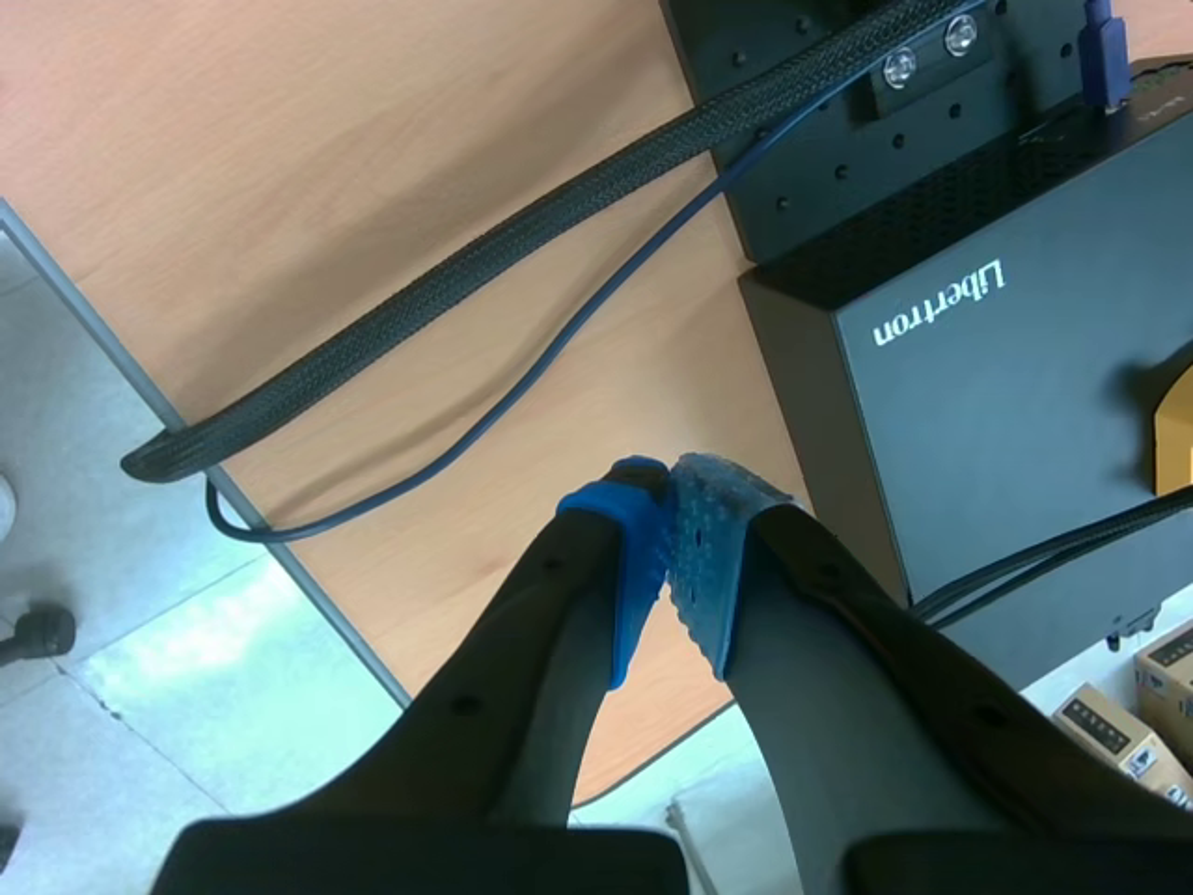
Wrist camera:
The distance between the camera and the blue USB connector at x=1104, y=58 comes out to 301 mm.
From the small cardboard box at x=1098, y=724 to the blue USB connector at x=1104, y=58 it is 2076 mm.
